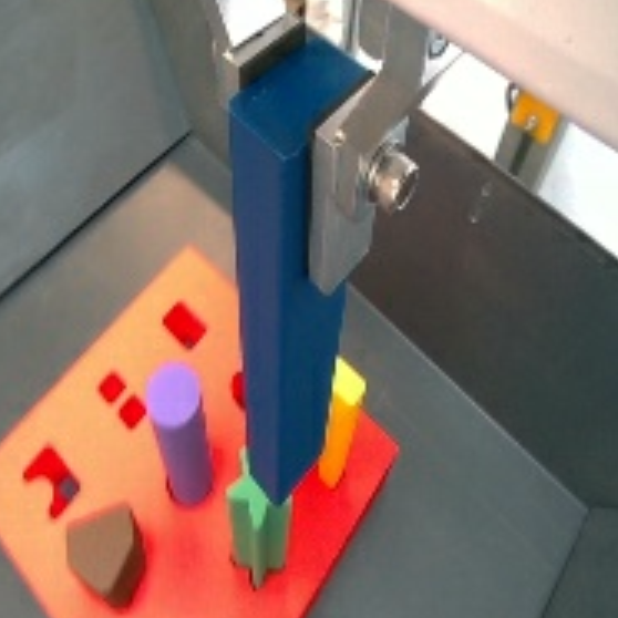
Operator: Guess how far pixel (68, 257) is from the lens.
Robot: ~512 mm
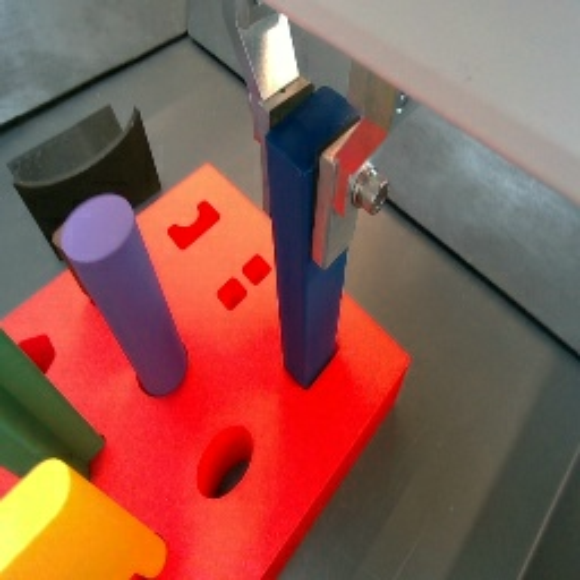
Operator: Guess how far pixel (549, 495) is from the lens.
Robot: ~238 mm
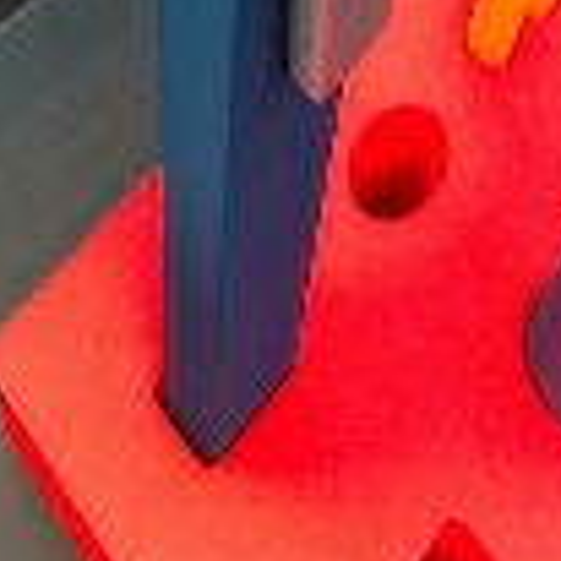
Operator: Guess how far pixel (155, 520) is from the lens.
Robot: ~216 mm
